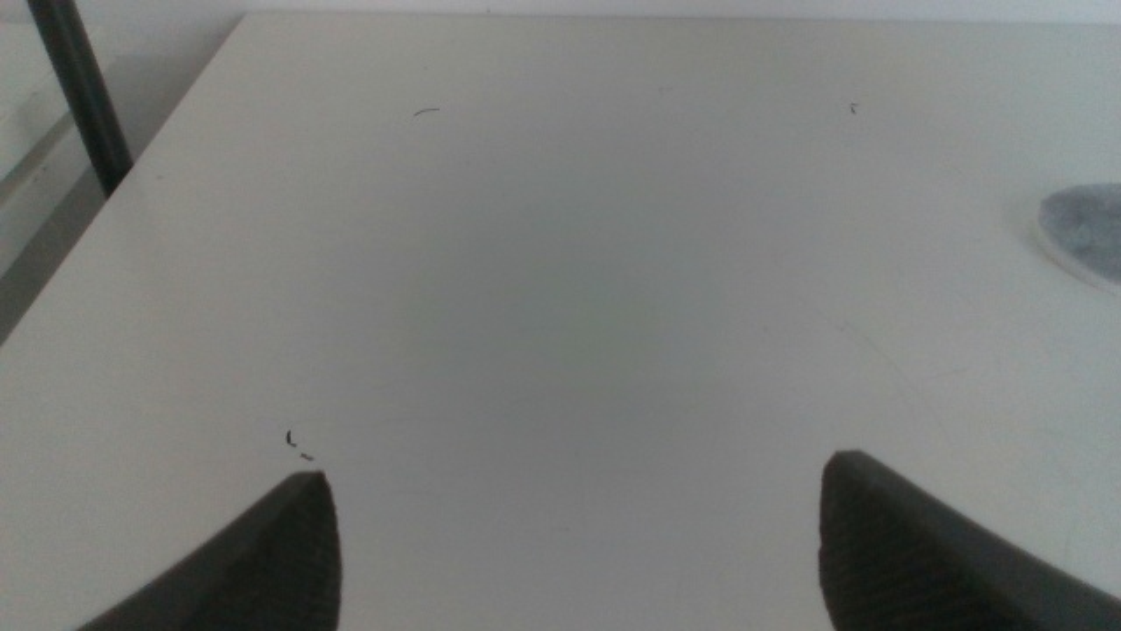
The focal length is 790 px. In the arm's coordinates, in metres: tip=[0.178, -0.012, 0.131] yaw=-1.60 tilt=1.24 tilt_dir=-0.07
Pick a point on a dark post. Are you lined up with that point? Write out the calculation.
Dark post: at (79, 88)
Going straight down, the gripper lands: below the picture
Error right in the picture ≈ -0.224 m
Error up in the picture ≈ 0.292 m
Picture right, in the arm's axes = (cos(yaw), sin(yaw)) = (cos(-1.60), sin(-1.60)) = (-0.029, -1.000)
Picture up, in the arm's axes = (-sin(yaw), cos(yaw)) = (1.000, -0.029)
Move = error right × picture right + error up × picture up = -0.224 × (-0.029, -1.000) + 0.292 × (1.000, -0.029) = (0.298, 0.216) m
Goal = tip + move = (0.178, -0.012) + (0.298, 0.216) = (0.476, 0.204) m
Length of the move = √(0.298² + 0.216²) = 0.368 m
Lined up (within 0.02 m)? 0.368 ≥ 0.02, so no
